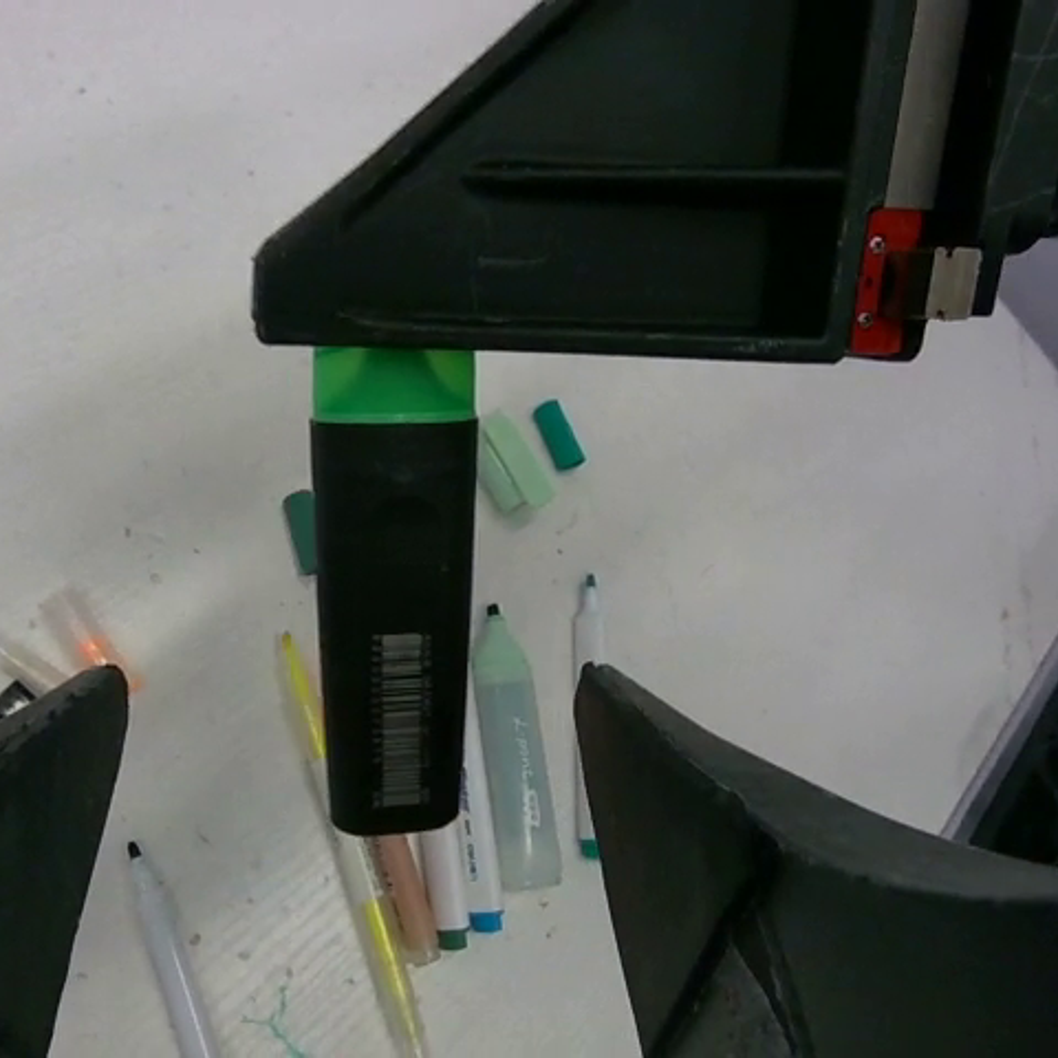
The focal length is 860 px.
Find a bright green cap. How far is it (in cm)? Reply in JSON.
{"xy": [360, 384], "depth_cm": 12.7}
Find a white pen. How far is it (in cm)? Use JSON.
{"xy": [159, 924], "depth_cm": 25.6}
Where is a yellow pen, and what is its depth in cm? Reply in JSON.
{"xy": [364, 891], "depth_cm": 28.1}
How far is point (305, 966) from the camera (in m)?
0.272
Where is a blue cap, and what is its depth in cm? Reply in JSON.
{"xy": [481, 920], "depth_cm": 29.2}
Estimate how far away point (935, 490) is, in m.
0.469
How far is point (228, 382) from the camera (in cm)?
33.2
